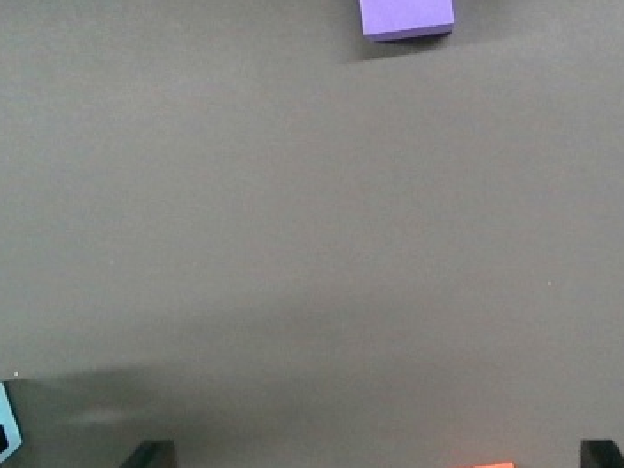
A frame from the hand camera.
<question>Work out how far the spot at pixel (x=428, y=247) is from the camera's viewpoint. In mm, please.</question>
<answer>537</answer>
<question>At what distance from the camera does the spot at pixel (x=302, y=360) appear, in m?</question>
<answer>0.576</answer>
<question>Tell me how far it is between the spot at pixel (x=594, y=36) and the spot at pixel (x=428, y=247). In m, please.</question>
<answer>0.204</answer>
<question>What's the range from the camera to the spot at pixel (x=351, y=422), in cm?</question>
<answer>57.8</answer>
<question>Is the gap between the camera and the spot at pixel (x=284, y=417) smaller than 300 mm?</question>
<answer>nope</answer>
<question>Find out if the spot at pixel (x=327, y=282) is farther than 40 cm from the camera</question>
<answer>yep</answer>
